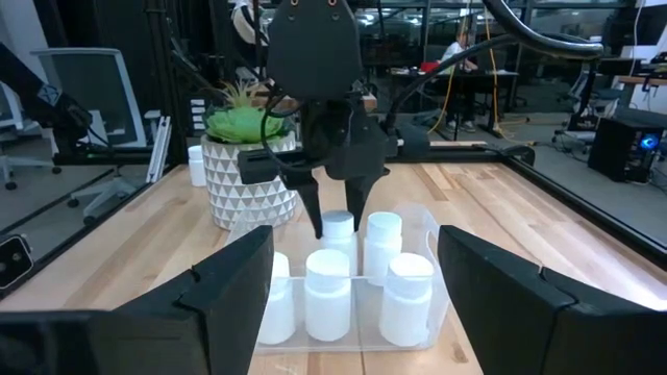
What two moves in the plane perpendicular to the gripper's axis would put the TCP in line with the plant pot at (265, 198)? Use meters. Move the gripper 0.102 m to the left and 0.119 m down.
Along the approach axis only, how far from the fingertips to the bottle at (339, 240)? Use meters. 0.211 m.
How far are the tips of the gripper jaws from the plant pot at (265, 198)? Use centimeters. That's about 36.5 cm.
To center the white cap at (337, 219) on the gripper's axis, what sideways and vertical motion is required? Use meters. To line the gripper up with the white cap at (337, 219) in its own frame, it should move 0.006 m to the left and 0.098 m down.
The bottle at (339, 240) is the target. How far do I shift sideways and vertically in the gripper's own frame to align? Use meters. In the end effector's frame, pointing the fingers straight at the bottle at (339, 240) calls for a shift of 0.004 m to the left and 0.116 m down.
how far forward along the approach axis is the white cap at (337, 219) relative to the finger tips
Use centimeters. Roughly 22.1 cm ahead of the tips.
